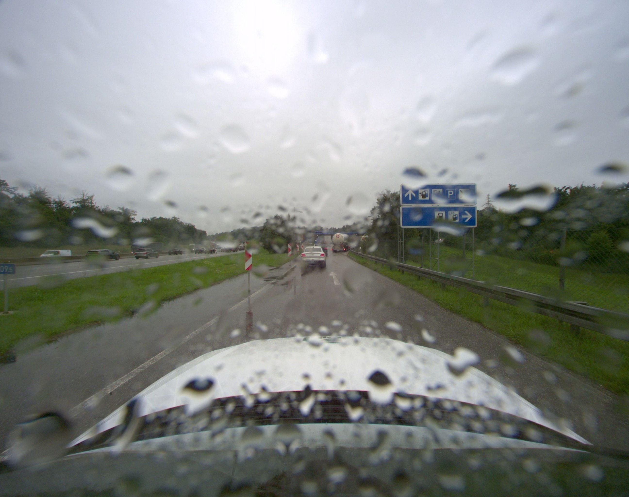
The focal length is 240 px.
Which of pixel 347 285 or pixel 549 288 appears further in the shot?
pixel 549 288

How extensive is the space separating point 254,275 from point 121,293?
4491mm

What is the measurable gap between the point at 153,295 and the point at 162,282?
501cm

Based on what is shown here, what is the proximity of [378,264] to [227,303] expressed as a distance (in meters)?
11.8

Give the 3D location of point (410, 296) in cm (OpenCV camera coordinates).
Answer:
(277, 147, 711)

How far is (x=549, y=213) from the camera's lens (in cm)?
7363

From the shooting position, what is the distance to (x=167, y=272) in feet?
45.2

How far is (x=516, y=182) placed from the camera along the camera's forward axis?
1266cm

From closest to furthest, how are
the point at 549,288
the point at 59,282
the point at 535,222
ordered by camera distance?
the point at 59,282 < the point at 549,288 < the point at 535,222

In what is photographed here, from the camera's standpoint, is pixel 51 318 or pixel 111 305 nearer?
pixel 51 318

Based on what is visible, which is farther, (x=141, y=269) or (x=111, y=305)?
(x=141, y=269)

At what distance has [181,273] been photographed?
1418 cm

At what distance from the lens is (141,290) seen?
8.45m

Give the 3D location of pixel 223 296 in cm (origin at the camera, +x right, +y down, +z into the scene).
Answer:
(-327, 168, 809)

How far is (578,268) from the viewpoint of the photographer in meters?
40.0

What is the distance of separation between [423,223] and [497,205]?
4.05 metres

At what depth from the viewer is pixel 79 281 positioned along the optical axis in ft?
30.4

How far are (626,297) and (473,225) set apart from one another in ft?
92.2

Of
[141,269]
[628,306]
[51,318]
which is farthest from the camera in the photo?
[628,306]

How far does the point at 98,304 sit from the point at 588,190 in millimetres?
109756

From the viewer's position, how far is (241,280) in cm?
833

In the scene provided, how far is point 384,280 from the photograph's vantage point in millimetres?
10576

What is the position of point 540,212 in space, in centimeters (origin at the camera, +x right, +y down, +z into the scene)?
(7110, -1097, 7541)
